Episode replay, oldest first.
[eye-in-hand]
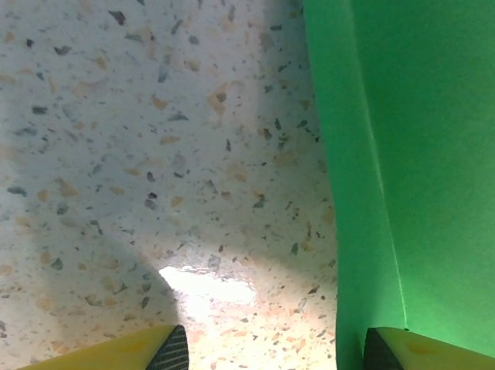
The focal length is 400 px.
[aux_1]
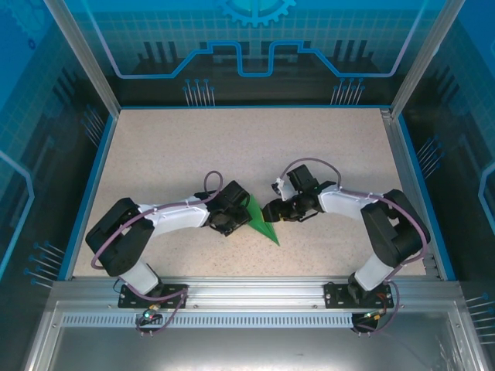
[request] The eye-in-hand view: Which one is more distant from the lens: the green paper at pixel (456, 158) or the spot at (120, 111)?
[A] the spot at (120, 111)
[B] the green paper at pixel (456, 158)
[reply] B
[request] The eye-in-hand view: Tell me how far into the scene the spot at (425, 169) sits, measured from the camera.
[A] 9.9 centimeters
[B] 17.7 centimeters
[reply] A
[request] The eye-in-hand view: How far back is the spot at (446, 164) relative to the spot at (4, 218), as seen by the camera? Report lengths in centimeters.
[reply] 2.1 centimeters
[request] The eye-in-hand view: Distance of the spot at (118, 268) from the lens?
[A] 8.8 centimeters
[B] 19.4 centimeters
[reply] A
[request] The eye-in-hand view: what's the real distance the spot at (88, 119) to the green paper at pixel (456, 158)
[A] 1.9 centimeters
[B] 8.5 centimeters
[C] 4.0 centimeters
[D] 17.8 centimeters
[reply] B
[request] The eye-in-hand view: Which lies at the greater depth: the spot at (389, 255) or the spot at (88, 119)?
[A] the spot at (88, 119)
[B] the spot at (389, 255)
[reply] B
